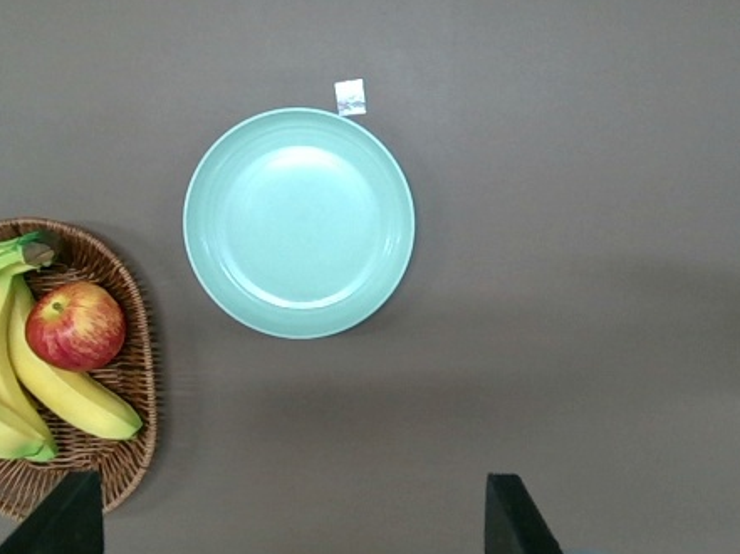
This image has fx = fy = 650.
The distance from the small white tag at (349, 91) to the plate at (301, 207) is 11 centimetres.
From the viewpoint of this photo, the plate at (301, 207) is 57 centimetres away.
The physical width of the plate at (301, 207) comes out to 20 centimetres.
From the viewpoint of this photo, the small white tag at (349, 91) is 56 centimetres away.
